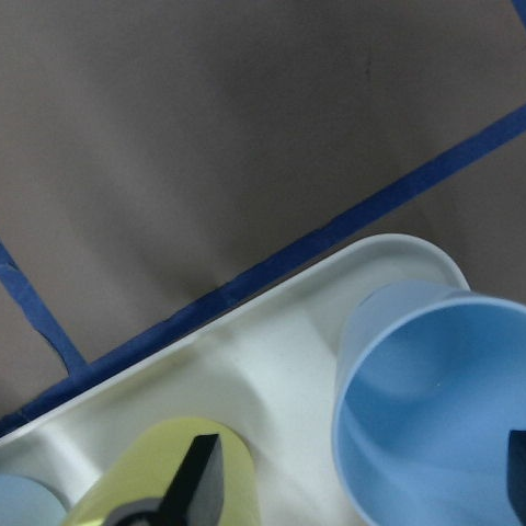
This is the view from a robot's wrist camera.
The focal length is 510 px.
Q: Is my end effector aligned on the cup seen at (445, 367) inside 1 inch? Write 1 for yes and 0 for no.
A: 0
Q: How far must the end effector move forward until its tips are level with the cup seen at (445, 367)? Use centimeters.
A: About 6.3 centimeters.
